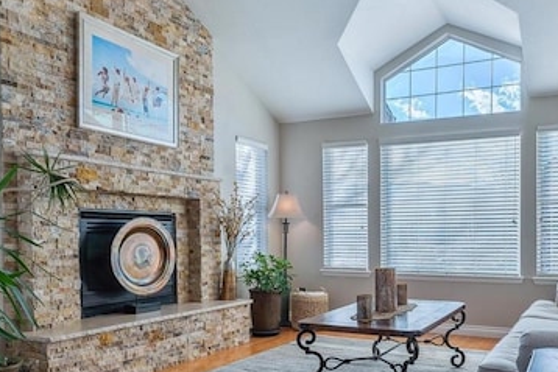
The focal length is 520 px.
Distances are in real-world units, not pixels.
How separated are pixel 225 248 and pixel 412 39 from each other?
122 inches

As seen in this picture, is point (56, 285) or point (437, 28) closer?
point (56, 285)

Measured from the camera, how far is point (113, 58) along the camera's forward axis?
15.1 ft

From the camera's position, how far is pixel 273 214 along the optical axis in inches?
241

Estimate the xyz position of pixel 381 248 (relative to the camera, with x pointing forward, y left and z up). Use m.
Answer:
(5.90, -1.20, -0.73)

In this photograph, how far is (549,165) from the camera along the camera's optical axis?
196 inches

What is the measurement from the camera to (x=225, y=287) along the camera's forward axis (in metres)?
5.33

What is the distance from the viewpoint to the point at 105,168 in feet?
14.3

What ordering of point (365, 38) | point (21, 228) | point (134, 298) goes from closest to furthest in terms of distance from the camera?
1. point (21, 228)
2. point (134, 298)
3. point (365, 38)

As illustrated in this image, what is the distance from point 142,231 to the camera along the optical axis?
4.70 m

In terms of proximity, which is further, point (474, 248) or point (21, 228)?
point (474, 248)

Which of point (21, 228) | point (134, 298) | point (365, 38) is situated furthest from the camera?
point (365, 38)

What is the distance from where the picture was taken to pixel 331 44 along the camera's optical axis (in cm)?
527

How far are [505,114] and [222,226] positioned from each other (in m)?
3.20

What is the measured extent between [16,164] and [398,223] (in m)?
3.78

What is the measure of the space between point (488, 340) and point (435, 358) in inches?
43.0

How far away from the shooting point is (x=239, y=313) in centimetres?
512

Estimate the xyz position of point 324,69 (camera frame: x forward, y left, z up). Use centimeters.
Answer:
(559, -51, 124)

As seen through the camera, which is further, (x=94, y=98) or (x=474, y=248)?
(x=474, y=248)

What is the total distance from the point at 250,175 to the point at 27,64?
2701 mm

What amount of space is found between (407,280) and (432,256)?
0.41m

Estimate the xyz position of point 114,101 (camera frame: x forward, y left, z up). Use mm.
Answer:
(4568, 1341, 688)

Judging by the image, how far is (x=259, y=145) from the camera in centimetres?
635
